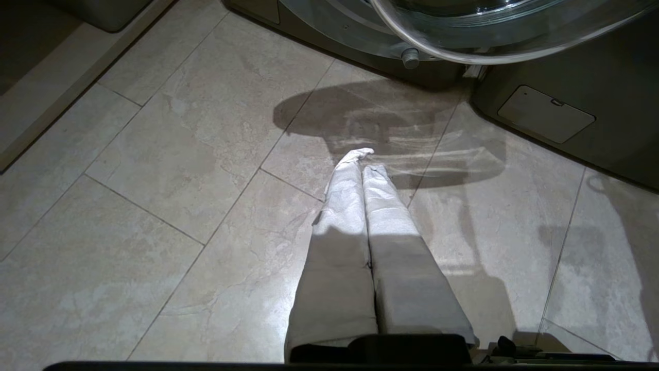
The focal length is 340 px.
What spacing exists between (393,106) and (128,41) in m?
0.73

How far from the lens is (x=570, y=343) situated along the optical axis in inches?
26.06

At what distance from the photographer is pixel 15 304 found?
655 millimetres

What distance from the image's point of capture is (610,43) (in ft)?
1.78

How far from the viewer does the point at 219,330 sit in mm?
648

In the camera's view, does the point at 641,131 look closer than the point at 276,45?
Yes

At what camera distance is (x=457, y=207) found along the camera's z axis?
76.8cm

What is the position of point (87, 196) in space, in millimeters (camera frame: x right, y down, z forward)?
(-545, 18, 735)

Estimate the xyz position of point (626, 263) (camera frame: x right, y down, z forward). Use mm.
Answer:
(647, 166, 725)

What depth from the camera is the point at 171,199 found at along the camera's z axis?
0.74 meters

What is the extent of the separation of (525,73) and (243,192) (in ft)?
2.13

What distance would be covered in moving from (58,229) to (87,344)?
25.7 centimetres

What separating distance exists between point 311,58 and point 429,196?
0.49m

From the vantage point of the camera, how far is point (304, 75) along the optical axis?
0.89 meters

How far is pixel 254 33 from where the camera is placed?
940 millimetres

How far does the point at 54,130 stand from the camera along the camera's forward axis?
0.79 metres

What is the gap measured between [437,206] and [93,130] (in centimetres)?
84.1

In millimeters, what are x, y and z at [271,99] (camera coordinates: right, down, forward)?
(-156, -228, 859)

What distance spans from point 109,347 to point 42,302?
175mm

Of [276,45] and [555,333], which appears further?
[276,45]
